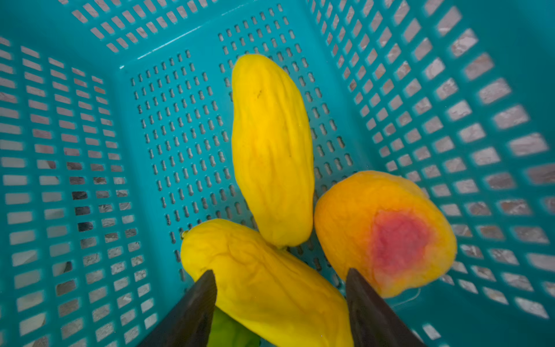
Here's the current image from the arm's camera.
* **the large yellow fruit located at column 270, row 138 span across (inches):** 2.2
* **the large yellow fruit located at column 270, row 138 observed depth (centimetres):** 12.5
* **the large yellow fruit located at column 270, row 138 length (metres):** 0.124
